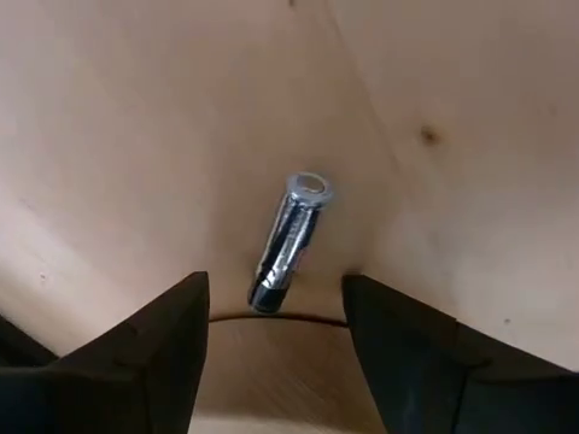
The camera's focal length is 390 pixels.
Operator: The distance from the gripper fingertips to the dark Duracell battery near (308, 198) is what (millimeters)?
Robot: 32 millimeters
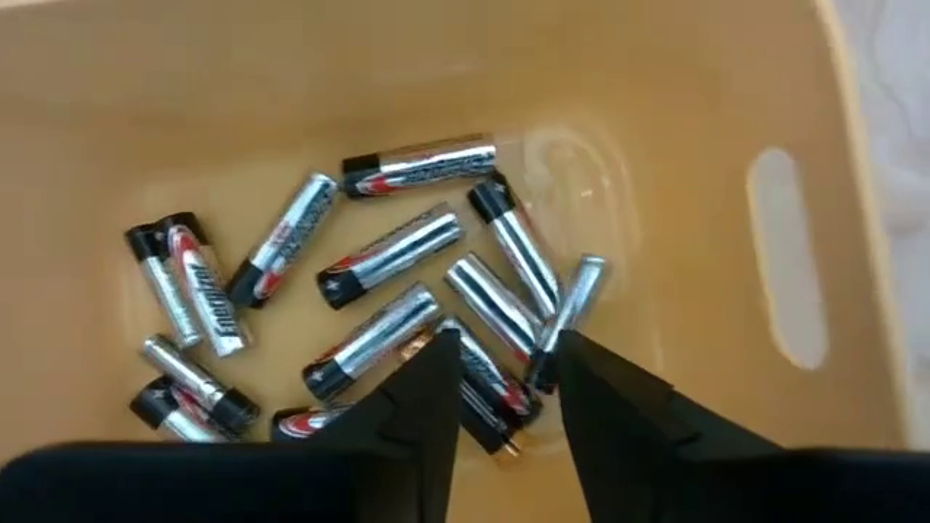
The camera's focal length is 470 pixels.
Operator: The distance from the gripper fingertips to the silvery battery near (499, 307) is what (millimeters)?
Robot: 38 millimeters
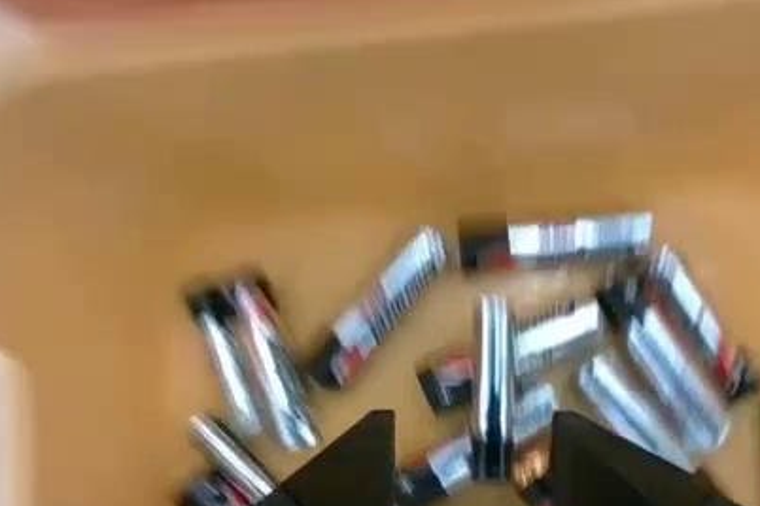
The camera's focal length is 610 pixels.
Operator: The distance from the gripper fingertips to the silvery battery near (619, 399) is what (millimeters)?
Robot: 57 millimeters
